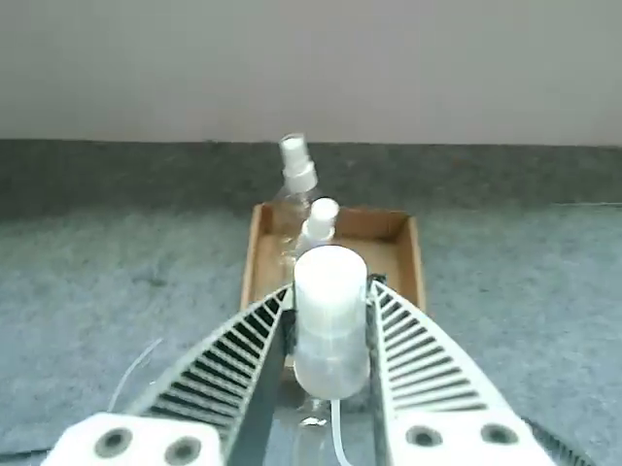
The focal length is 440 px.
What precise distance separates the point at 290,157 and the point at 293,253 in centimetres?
10.5

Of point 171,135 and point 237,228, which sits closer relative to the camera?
point 237,228

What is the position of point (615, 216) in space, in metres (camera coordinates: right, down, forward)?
(0.347, -0.019, 0.500)

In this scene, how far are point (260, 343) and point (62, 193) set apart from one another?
42.7cm

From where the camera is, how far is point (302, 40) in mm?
420

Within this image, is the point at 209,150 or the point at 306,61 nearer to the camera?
the point at 306,61

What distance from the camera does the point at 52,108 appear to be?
0.463 meters

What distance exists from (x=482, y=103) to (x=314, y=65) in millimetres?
198

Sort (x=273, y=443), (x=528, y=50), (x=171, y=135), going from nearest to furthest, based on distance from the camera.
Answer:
(x=273, y=443)
(x=528, y=50)
(x=171, y=135)

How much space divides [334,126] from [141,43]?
21.7cm

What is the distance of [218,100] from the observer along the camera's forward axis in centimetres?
46.8

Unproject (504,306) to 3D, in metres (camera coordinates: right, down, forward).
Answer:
(0.187, 0.071, 0.424)

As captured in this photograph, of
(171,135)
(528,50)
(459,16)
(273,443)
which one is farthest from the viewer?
(171,135)

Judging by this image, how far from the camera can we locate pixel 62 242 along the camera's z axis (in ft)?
1.386

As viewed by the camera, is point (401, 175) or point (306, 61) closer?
point (306, 61)

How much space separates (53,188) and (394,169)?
369 mm

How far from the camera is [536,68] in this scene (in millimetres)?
463

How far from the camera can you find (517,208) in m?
0.494

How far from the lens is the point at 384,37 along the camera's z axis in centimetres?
42.3

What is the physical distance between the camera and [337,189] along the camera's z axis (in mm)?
487

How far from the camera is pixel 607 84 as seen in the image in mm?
486

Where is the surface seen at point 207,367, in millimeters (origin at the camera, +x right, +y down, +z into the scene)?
(-23, 30, 97)

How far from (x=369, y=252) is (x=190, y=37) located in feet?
0.878
